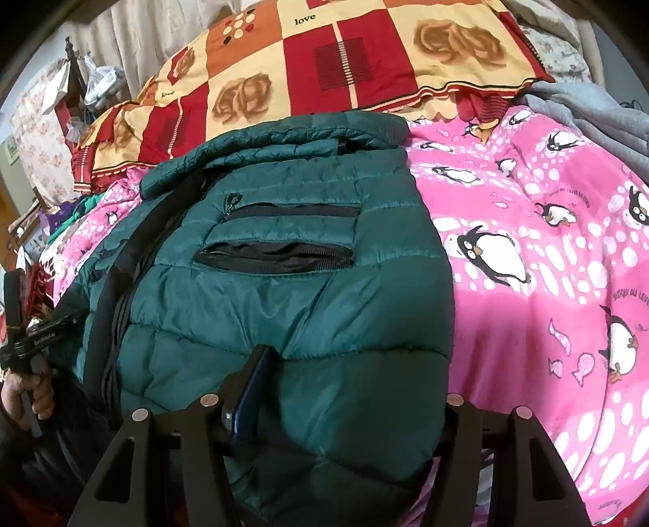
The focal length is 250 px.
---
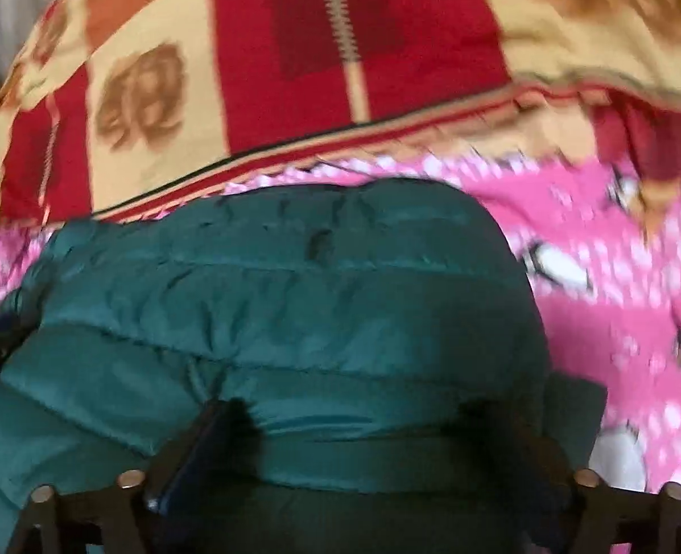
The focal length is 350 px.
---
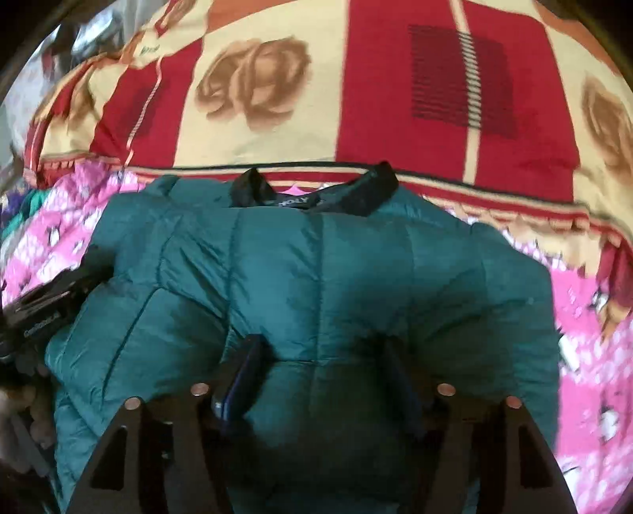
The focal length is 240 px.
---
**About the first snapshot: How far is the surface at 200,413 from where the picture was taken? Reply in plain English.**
The z-distance from the camera to the surface at 200,413 is 6.8 centimeters.

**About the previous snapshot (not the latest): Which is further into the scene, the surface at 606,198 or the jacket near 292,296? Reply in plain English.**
Comparing the jacket near 292,296 and the surface at 606,198, the more distant object is the surface at 606,198.

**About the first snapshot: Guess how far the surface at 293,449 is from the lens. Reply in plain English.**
Seen from the camera, the surface at 293,449 lies at a depth of 8.0 centimeters.

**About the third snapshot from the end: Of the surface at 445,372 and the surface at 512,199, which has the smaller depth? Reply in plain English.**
Comparing the surface at 445,372 and the surface at 512,199, the smaller distance from the camera belongs to the surface at 445,372.

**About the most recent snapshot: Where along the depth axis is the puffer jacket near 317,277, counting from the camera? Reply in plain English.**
The puffer jacket near 317,277 is at a depth of 12.2 centimeters.

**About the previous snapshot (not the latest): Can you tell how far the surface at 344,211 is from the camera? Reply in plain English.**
The camera is separated from the surface at 344,211 by 18.2 centimeters.

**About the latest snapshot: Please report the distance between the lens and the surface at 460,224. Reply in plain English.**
The surface at 460,224 appears at a camera distance of 19.1 centimeters.

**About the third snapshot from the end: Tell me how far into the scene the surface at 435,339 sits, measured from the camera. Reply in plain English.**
The surface at 435,339 sits 9.1 centimeters from the camera.

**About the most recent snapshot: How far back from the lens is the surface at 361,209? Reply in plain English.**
From the lens, the surface at 361,209 is about 20.1 centimeters away.

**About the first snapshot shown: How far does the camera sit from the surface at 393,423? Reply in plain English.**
Judging by eye, the surface at 393,423 is 7.1 centimeters from the camera.

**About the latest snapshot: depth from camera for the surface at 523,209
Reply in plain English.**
The distance between the lens and the surface at 523,209 is 18.1 centimeters.

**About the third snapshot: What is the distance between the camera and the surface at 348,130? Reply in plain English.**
The picture puts the surface at 348,130 at a depth of 22.3 centimeters.

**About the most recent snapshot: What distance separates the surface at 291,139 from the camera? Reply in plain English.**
From the lens, the surface at 291,139 is about 24.7 centimeters away.

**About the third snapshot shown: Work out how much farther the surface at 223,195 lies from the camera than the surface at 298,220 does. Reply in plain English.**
The surface at 223,195 sits deeper in the scene than the surface at 298,220, by 10.5 centimeters.

